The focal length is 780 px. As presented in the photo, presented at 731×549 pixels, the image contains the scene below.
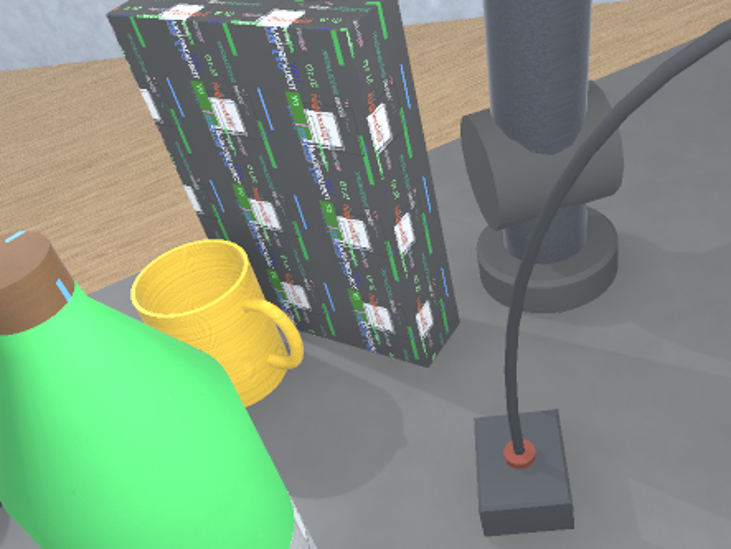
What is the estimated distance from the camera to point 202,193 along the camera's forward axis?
2.013 feet

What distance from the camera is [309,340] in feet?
2.153

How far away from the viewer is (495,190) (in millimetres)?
549

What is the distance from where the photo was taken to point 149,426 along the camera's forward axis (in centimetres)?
25.6

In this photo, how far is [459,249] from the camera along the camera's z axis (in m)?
0.707

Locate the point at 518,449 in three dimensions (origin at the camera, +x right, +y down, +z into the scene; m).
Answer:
(0.096, 0.108, 0.469)

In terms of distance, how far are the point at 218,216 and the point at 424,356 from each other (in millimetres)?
194

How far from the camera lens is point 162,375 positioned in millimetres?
265

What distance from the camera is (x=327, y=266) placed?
585 mm

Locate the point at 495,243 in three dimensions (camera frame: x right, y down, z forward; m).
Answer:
(0.110, -0.026, 0.645)

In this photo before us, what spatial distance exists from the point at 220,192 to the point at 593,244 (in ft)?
0.964

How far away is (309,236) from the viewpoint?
57.4 centimetres
